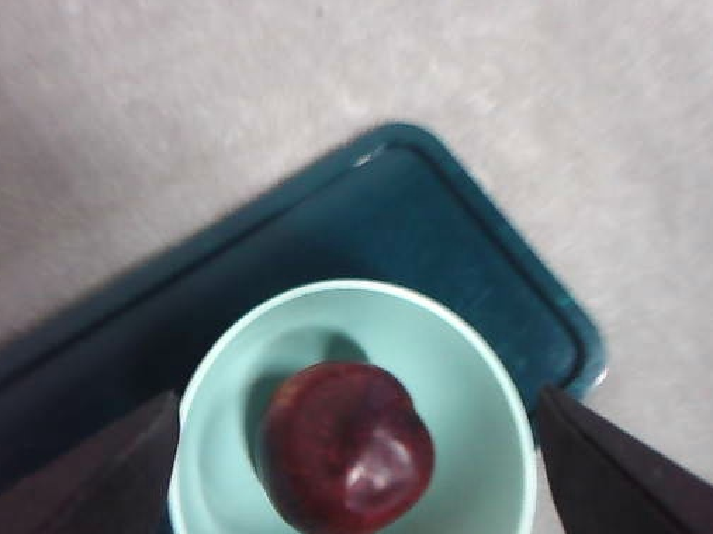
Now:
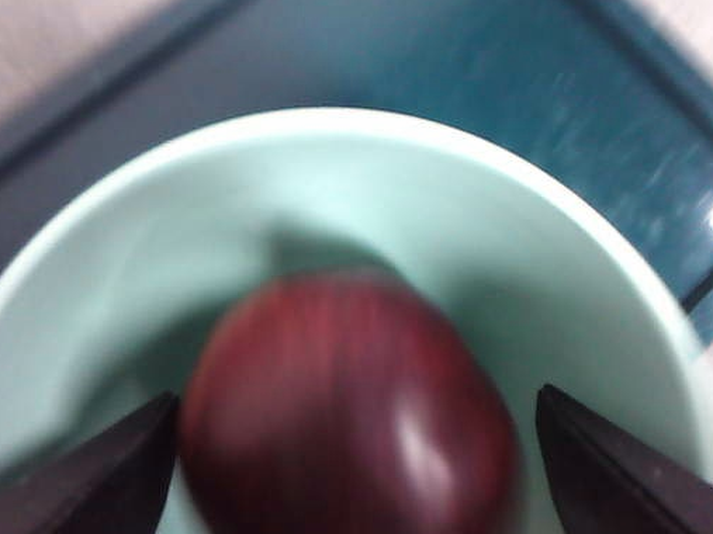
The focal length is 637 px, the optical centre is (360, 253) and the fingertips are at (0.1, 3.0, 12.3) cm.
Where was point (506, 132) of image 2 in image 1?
[441, 296]
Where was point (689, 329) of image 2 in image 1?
[529, 430]
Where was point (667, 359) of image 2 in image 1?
[516, 446]
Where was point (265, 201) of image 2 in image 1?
[322, 322]
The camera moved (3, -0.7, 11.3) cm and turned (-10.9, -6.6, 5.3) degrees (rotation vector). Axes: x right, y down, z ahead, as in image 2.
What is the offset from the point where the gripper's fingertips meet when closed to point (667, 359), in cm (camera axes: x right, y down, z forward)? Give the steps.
In image 1: (516, 446)
Lens distortion: small
With the camera's turn undone = (516, 446) rotated by (10.9, 6.6, -5.3) degrees = (601, 306)
Parallax in x = 601 - 667 = -66 px
Pixels from centre = 601 - 360 = 241 px
Depth = (focal length · move right - pixels from centre · move ahead) / parallax = (637 · 3 - 241 · 11.3) / (-66) = (1911 - 2723.3) / (-66) = -812.3 / (-66) = 12.3 cm
Right of the camera = (x - centre x) · depth / focal length = (667 - 360) · 12.3 / 637 = 5.9 cm
Down from the camera = (y - centre y) · depth / focal length = (359 - 253) · 12.3 / 637 = 2.0 cm
From the fingertips = (right, down, depth) - fingertips = (5.9, 2.0, 12.3) - (0.1, 3.0, 12.3) = (5.8, -1.0, 0.0) cm
Would closing now pinch that exact spot? no
